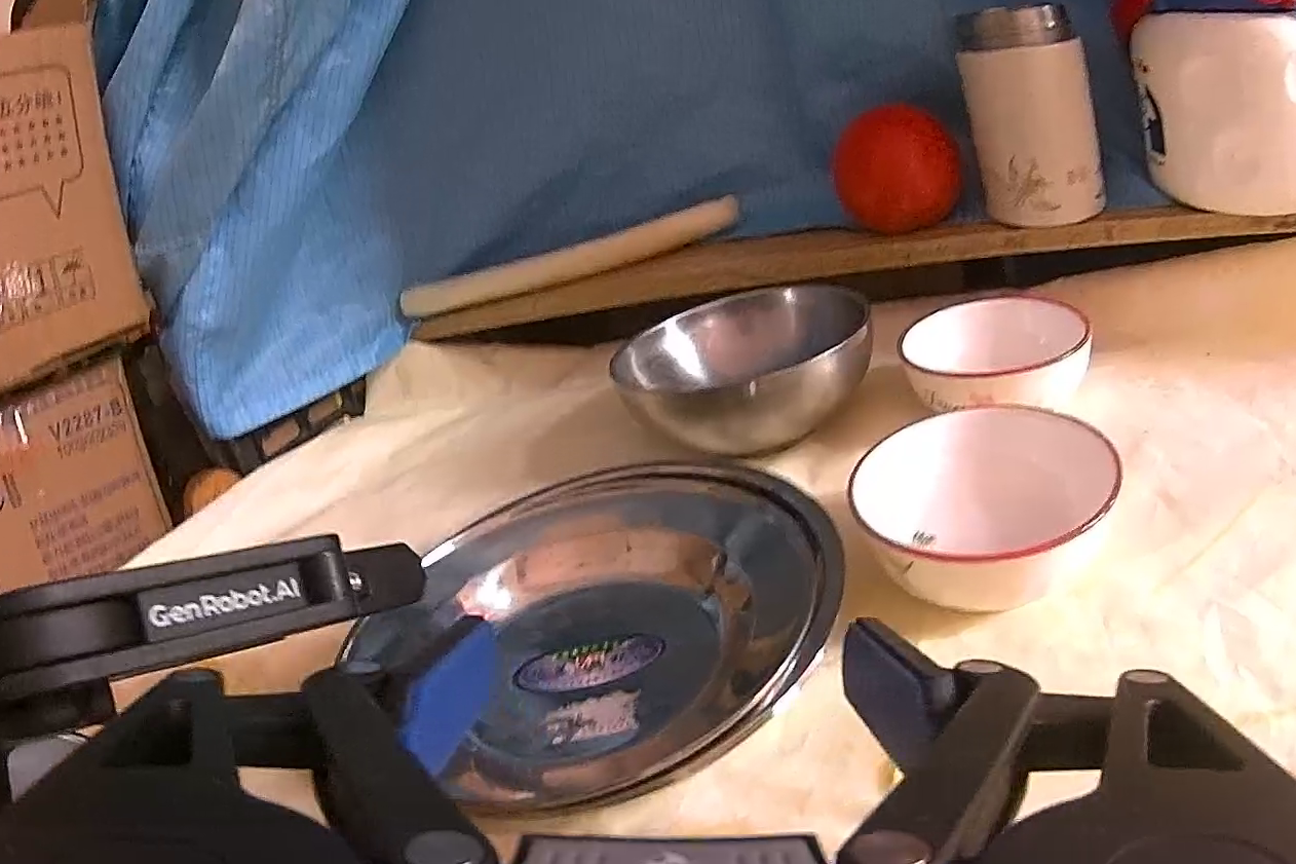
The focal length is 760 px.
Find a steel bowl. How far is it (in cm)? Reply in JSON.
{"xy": [724, 351], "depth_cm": 39.0}
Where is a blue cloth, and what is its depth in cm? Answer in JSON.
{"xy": [440, 4], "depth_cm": 42.9}
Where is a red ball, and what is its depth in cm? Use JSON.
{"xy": [896, 166], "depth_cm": 36.0}
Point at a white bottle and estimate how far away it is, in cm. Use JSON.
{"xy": [1021, 60], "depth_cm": 29.6}
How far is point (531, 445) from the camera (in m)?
0.431
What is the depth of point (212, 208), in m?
0.347
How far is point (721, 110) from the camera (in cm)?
44.6
